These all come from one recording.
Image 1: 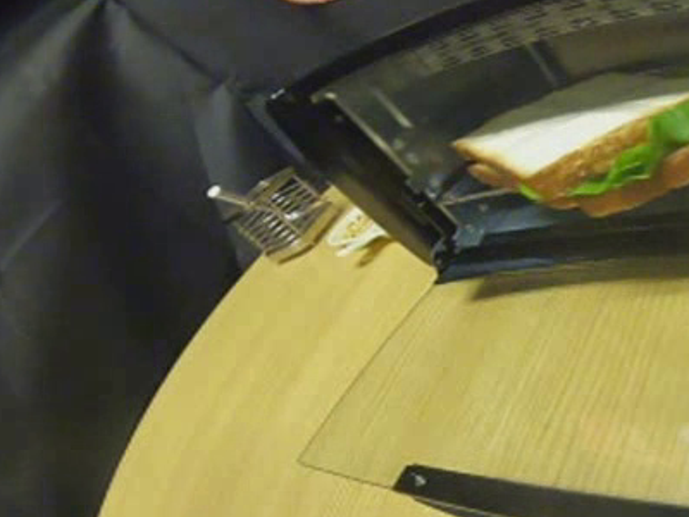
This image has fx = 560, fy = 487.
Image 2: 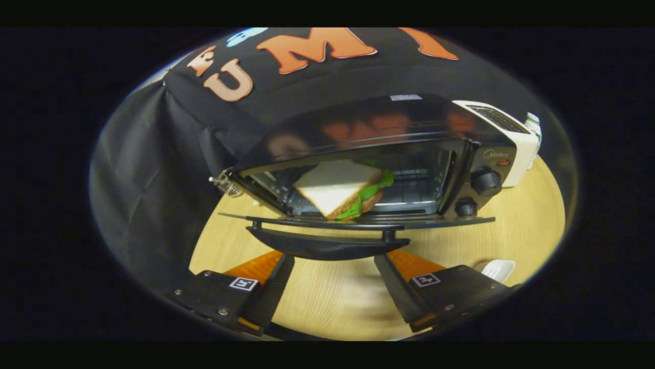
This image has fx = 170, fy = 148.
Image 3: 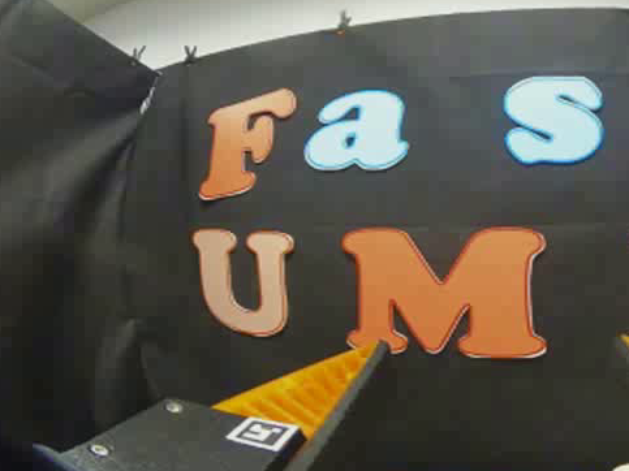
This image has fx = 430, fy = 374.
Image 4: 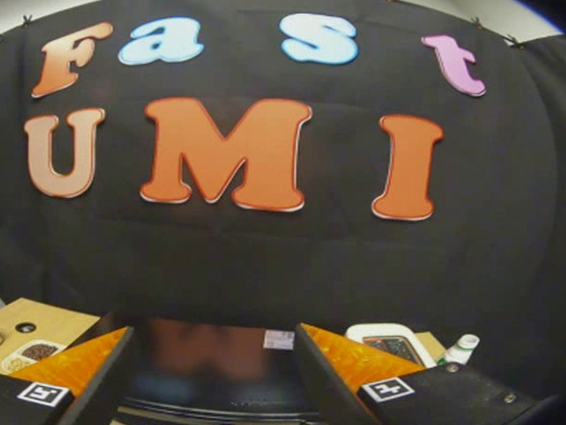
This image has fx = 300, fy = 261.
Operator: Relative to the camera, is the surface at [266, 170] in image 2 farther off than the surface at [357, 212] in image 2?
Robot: No
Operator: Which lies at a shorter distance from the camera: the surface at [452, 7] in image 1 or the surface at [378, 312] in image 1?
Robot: surface at [452, 7] in image 1
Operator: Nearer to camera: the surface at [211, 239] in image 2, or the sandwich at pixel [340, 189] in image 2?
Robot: sandwich at pixel [340, 189] in image 2
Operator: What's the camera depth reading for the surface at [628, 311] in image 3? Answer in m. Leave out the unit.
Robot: 0.424
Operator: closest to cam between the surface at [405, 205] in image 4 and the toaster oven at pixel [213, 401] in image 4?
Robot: toaster oven at pixel [213, 401] in image 4
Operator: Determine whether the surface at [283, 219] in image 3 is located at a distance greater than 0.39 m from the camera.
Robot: Yes
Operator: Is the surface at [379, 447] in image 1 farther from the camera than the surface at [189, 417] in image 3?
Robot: Yes
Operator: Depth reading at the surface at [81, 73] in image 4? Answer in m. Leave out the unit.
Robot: 0.513
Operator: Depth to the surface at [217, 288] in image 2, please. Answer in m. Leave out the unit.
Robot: 0.058
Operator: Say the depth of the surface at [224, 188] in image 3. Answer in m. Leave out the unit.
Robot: 0.771
